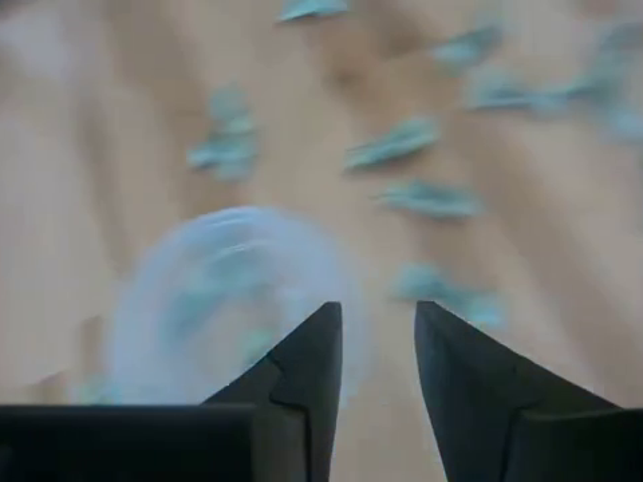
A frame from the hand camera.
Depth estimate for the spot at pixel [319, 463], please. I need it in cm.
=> about 7.1 centimetres
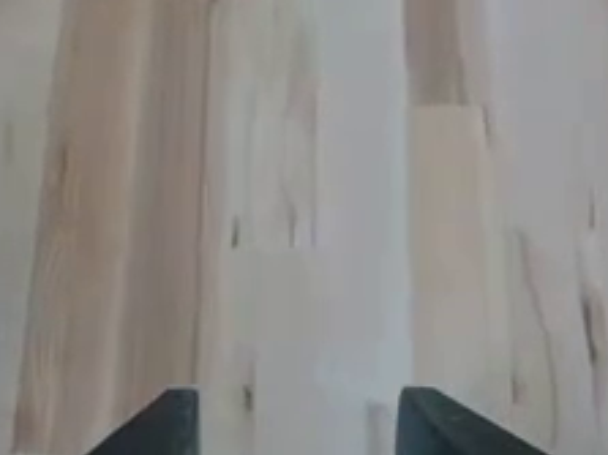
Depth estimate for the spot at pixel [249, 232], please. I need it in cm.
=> about 41.6 centimetres
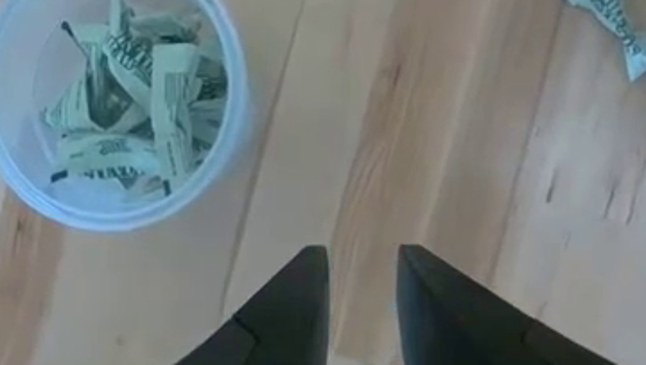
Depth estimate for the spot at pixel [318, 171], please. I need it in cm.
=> about 29.0 centimetres
